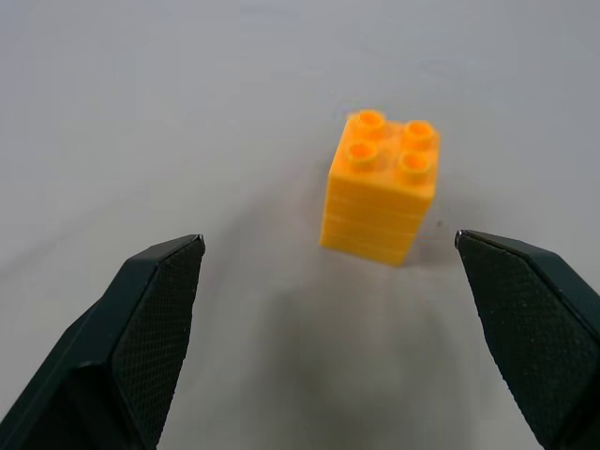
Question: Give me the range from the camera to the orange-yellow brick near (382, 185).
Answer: Approximately 11.4 centimetres.

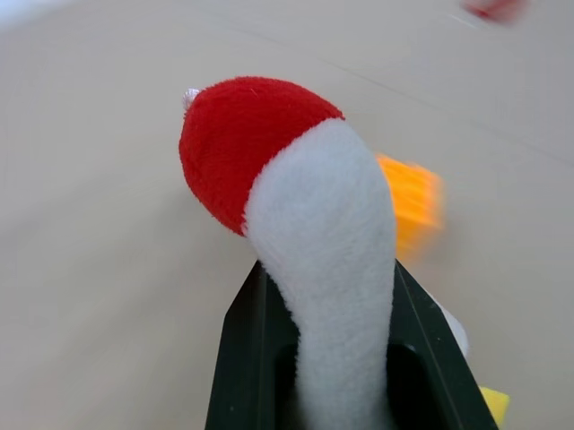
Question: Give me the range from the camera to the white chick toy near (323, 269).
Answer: Approximately 5.5 centimetres.

